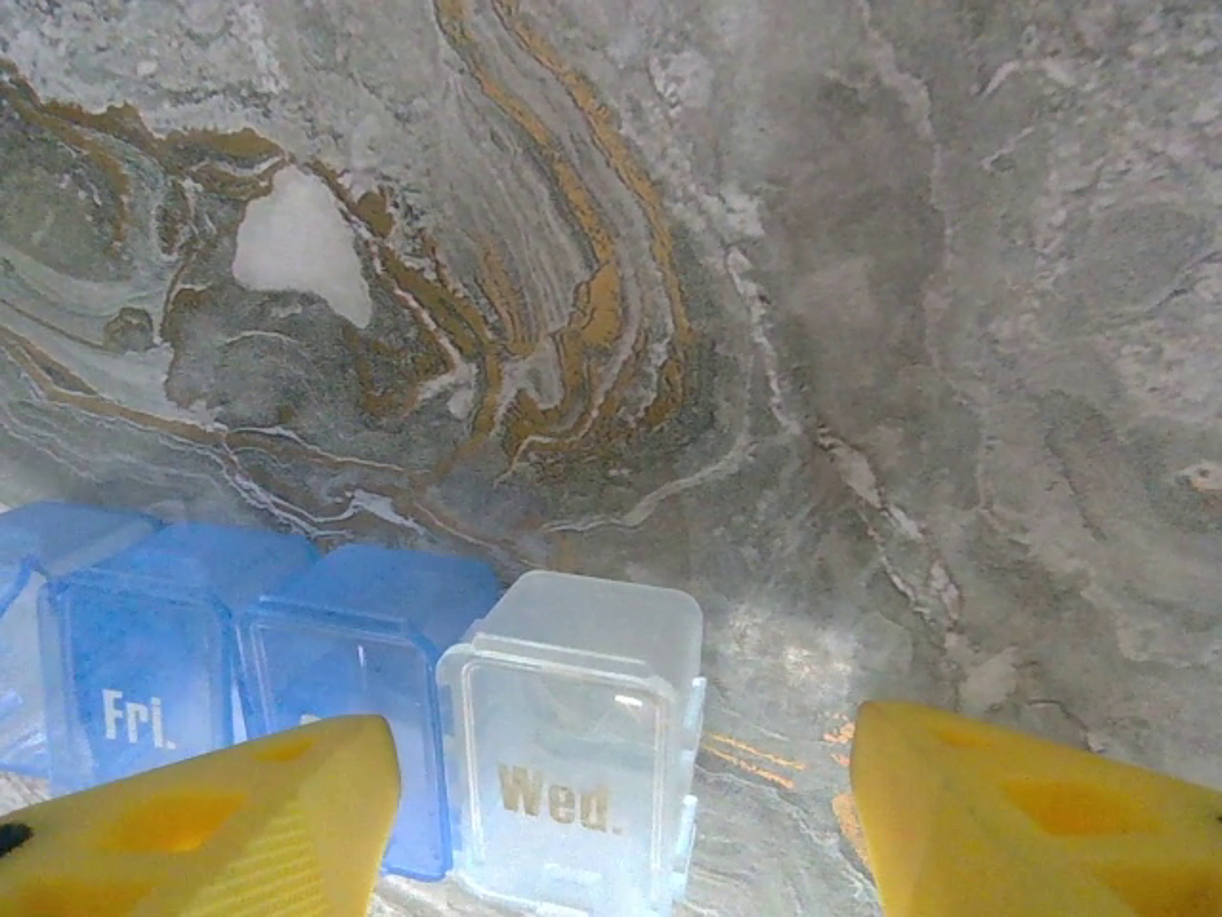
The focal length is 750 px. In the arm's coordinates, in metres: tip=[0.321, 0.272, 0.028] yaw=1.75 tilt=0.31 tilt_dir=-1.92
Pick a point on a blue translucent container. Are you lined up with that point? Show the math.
Blue translucent container: pixel (354, 635)
Spot straight below the gripper: (622, 741)
Gap right in the image: about -0.028 m
Gap up in the image: about 0.017 m
Image right, in the arm's axes = (cos(yaw), sin(yaw)) = (cos(1.75), sin(1.75)) = (-0.178, 0.984)
Image up, in the arm's axes = (-sin(yaw), cos(yaw)) = (-0.984, -0.178)
Move = gap right * image right + gap up * image up = -0.028 * (-0.178, 0.984) + 0.017 * (-0.984, -0.178) = (-0.012, -0.031) m
Goal = tip + move = (0.321, 0.272) + (-0.012, -0.031) = (0.309, 0.241) m
Distance to move = sqrt((-0.012)^2 + (-0.031)^2) = 0.033 m
Lined up (within 0.02 m)? 0.033 >= 0.02, so no
